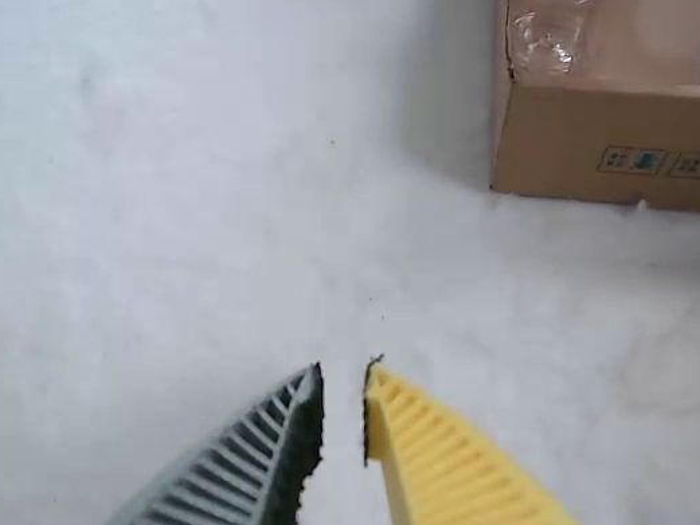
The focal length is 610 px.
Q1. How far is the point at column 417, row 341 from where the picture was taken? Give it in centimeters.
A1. 19.2 cm

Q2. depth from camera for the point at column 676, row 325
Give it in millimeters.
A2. 186 mm

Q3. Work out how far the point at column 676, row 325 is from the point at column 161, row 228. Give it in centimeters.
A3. 17.8 cm

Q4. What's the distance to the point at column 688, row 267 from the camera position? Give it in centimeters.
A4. 19.6 cm

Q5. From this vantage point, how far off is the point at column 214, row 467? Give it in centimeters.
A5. 9.2 cm

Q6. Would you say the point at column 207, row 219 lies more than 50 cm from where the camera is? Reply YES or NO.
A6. NO

